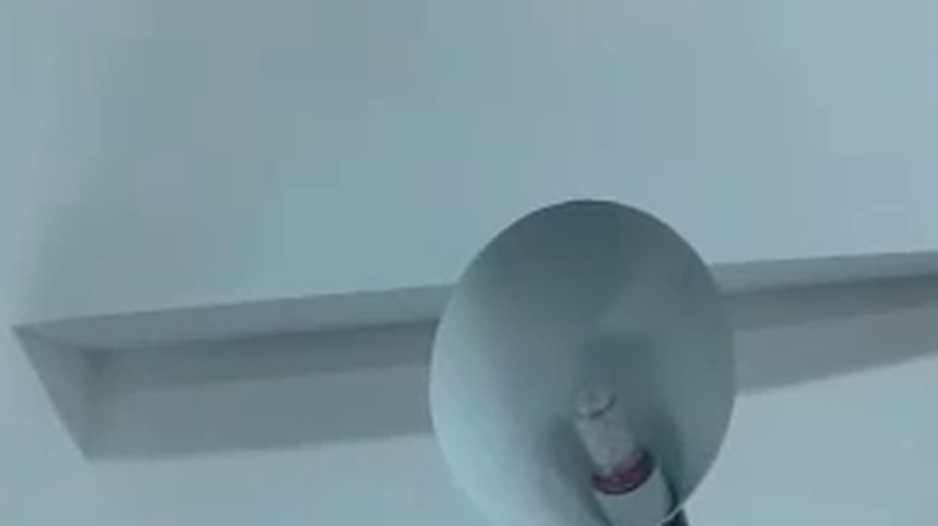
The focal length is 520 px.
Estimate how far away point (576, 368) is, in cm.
26.6
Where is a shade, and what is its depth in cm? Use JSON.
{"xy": [583, 344], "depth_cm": 26.5}
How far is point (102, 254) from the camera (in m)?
0.498
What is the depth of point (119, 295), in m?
0.491
